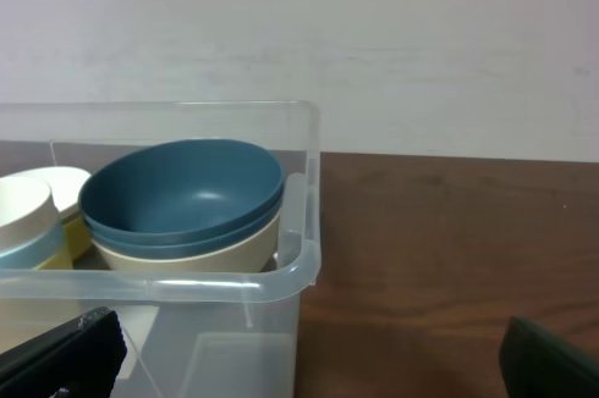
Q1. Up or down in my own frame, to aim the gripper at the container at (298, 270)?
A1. down

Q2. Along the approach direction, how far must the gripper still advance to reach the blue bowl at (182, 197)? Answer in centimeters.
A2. 29.4 centimeters

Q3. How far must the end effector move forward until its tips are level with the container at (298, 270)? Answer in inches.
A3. 2.6 inches

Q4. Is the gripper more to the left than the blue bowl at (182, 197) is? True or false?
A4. false

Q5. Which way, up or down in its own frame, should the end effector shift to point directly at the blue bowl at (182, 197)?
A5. down

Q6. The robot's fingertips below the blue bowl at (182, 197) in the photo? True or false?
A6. true

